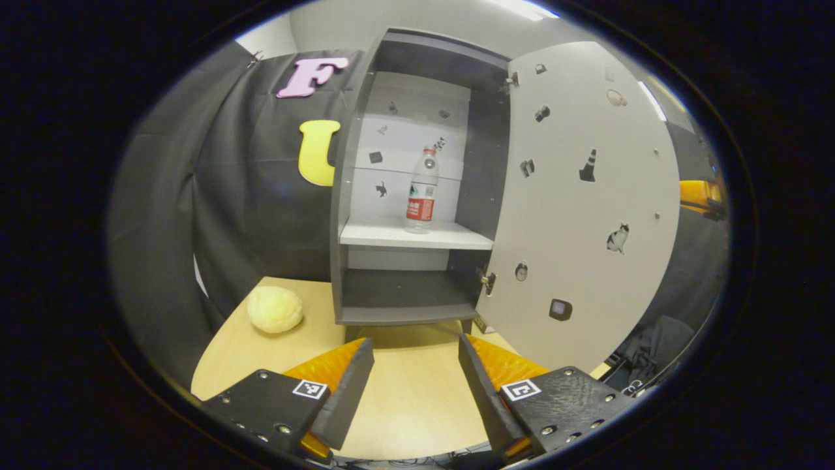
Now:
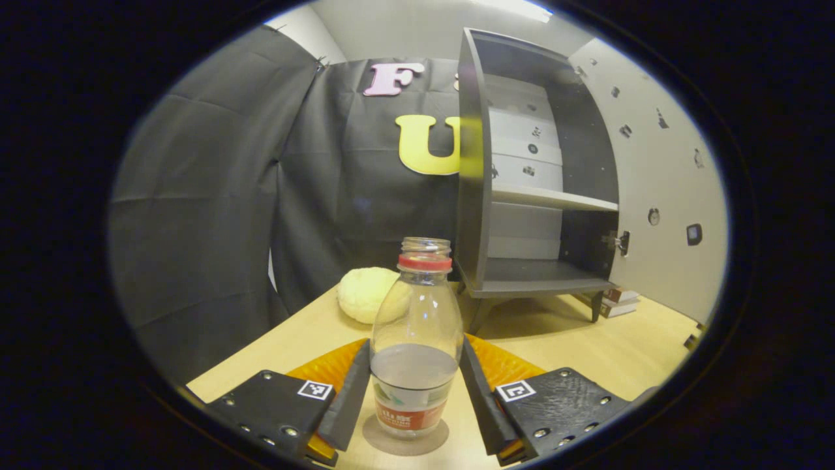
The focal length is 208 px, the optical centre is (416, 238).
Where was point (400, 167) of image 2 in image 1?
[299, 178]
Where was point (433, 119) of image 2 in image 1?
[338, 124]
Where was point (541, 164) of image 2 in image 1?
[436, 179]
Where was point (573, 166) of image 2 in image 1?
[473, 182]
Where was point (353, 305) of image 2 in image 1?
[260, 322]
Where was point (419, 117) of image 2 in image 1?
[323, 122]
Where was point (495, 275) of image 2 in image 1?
[363, 299]
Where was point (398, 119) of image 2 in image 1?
[302, 125]
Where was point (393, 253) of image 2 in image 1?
[298, 261]
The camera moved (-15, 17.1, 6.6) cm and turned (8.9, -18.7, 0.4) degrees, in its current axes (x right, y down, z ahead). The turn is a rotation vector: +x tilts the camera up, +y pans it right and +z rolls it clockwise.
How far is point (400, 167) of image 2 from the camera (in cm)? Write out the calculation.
In image 1: (299, 178)
Lens distortion: too large to triangulate
Depth by eye ≈ 75.3 cm
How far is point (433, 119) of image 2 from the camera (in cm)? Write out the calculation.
In image 1: (338, 124)
Lens distortion: too large to triangulate
Depth by eye ≈ 74.0 cm
